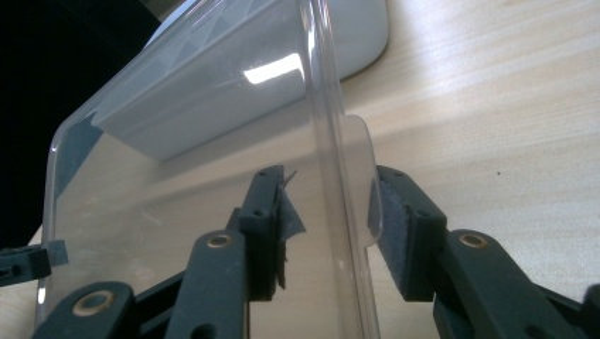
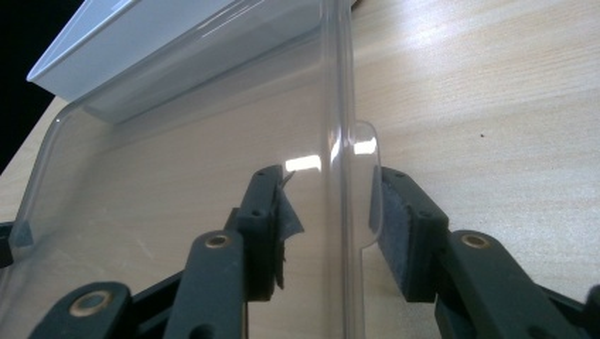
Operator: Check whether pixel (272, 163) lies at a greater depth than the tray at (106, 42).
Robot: No.
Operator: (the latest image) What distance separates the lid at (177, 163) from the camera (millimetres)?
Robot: 227 mm.
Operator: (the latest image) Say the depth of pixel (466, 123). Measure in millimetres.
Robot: 131 mm.
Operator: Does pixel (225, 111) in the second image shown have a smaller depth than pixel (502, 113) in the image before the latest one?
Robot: No.
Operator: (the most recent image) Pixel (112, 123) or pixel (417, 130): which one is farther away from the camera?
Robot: Pixel (112, 123).
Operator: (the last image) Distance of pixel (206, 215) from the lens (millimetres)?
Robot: 185 mm.
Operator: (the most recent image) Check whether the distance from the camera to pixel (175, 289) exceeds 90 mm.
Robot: No.
